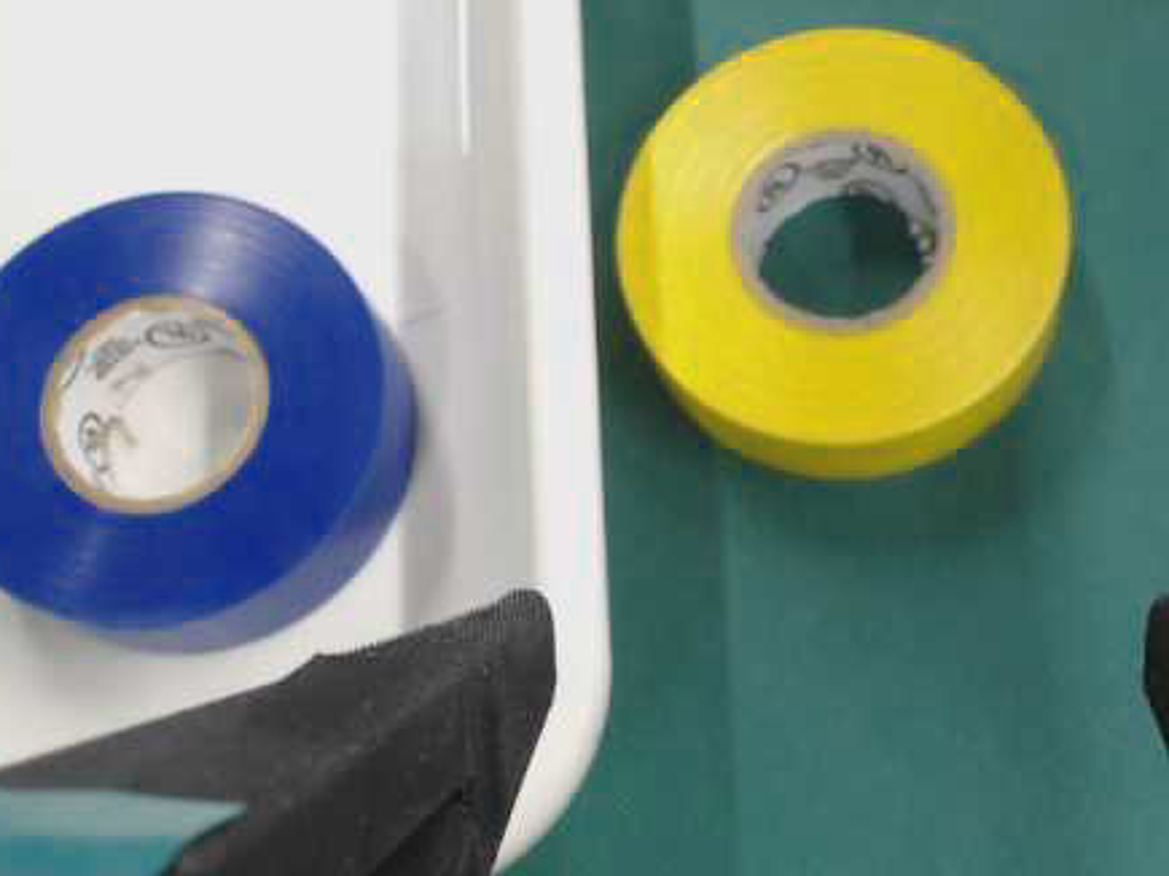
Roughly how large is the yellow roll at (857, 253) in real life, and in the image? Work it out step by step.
Actual size ≈ 7.2 cm
Opposite edges: (619, 253), (1068, 253)
Apparent size = 1068 - 619 = 449 px
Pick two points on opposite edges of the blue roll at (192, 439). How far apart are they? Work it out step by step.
Actual size ≈ 7.5 cm
Opposite edges: (192, 194), (192, 648)
Apparent size = 648 - 194 = 454 px
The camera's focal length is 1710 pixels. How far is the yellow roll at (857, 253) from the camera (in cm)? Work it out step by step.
Distance from the camera = focal length × actual size / apparent size = 1710 × 7.2 / 449 = 27.4 cm
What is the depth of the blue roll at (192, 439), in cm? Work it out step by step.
Distance from the camera = focal length × actual size / apparent size = 1710 × 7.5 / 454 = 28.2 cm
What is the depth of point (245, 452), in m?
0.27
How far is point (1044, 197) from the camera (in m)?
0.28
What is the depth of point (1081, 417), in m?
0.28
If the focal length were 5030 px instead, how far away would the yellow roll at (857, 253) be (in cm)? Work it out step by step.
Distance from the camera = focal length × actual size / apparent size = 5030 × 7.2 / 449 = 80.7 cm
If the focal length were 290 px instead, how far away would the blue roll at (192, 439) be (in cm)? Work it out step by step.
Distance from the camera = focal length × actual size / apparent size = 290 × 7.5 / 454 = 4.8 cm
